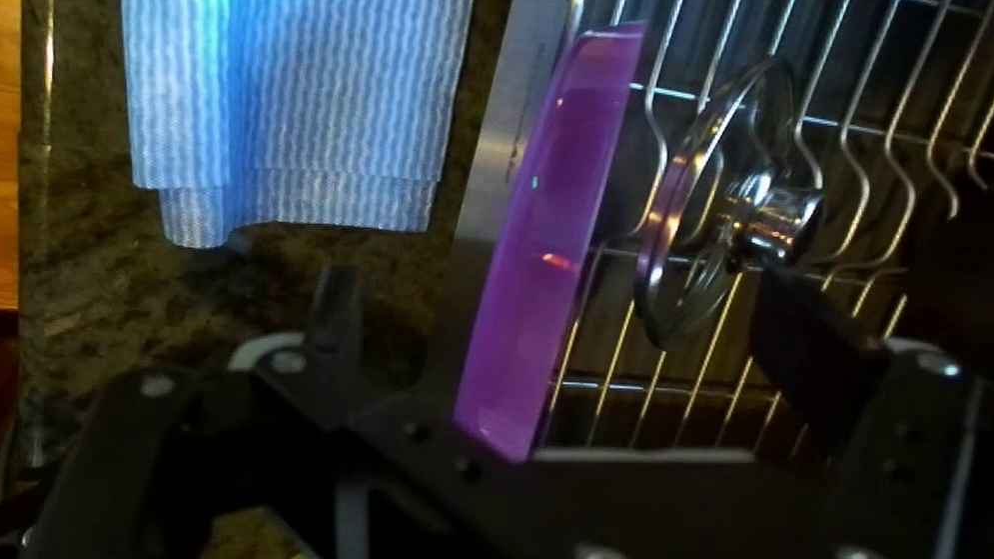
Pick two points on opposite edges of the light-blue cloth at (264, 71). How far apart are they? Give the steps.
Actual size ≈ 16.6 cm
Edges: (127, 71), (459, 71)
Size in the image = 459 - 127 = 332 px
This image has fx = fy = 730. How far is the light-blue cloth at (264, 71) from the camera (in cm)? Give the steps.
Distance from the camera = focal length * actual size / size in the image = 730 * 16.6 / 332 = 36.5 cm
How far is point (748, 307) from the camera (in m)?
0.449
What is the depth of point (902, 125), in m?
0.414
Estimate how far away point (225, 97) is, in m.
0.342
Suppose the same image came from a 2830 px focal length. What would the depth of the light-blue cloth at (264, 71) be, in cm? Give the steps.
Distance from the camera = focal length * actual size / size in the image = 2830 * 16.6 / 332 = 141.5 cm
